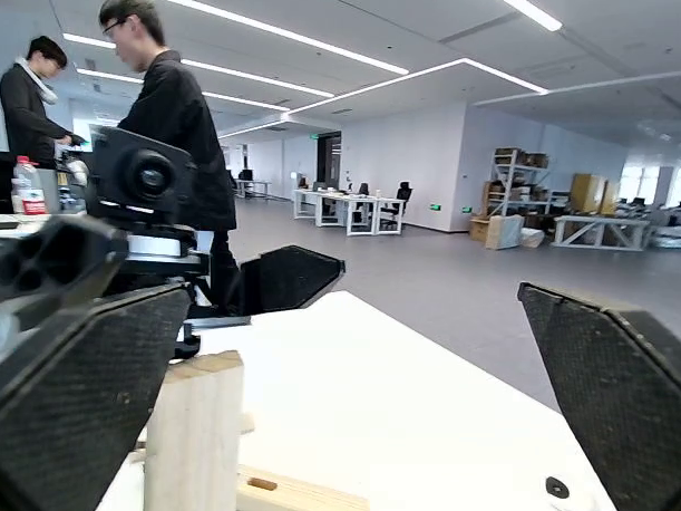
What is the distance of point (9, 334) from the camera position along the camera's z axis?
12.8cm

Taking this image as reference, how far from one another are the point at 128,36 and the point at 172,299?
1.72 m

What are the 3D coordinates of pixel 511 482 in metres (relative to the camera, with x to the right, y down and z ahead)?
(0.183, 0.245, 0.349)

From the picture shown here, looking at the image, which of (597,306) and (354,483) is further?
(354,483)

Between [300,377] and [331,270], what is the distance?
1.382 feet

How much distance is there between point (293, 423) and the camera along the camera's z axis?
43.3 cm

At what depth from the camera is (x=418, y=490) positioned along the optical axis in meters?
0.34

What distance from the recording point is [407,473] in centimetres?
36.0

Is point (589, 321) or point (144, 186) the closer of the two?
point (589, 321)

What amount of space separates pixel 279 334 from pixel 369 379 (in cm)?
22.7

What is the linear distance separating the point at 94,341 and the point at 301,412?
43.9cm

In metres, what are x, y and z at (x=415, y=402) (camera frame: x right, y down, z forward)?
(0.108, 0.212, 0.477)

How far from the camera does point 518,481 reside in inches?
13.74

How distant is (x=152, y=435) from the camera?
0.19 meters

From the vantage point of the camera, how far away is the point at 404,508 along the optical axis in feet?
1.05

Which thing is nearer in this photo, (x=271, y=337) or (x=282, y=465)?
(x=282, y=465)

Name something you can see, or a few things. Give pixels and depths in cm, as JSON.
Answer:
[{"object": "small table grommet", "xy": [562, 490], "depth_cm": 33.8}]

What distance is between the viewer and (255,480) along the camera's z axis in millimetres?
321
